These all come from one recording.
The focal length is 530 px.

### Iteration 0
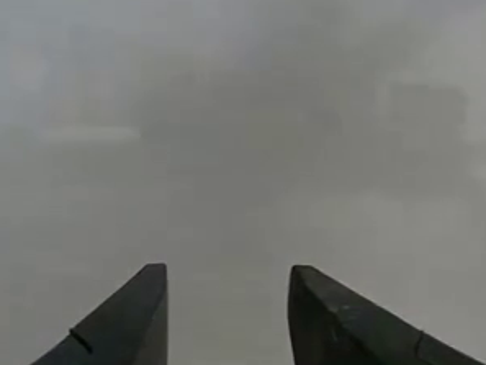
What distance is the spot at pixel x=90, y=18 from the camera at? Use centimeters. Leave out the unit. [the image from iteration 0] 16.4
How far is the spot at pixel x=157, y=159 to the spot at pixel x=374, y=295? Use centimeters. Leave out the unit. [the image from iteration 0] 8.4

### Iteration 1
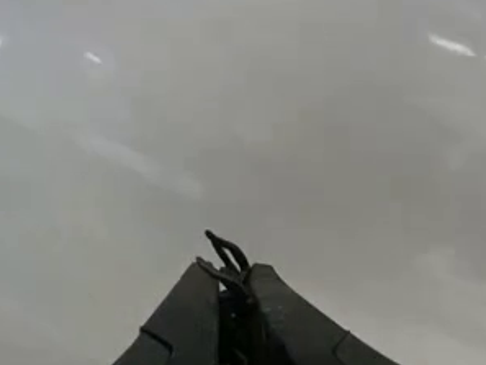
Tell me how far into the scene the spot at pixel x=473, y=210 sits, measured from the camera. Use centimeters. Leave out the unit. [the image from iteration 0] 17.0
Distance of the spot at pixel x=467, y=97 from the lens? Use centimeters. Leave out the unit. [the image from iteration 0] 16.2
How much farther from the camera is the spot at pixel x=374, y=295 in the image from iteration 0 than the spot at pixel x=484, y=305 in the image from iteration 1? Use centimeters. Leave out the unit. 2.5
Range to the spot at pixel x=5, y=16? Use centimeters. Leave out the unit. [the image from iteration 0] 16.5
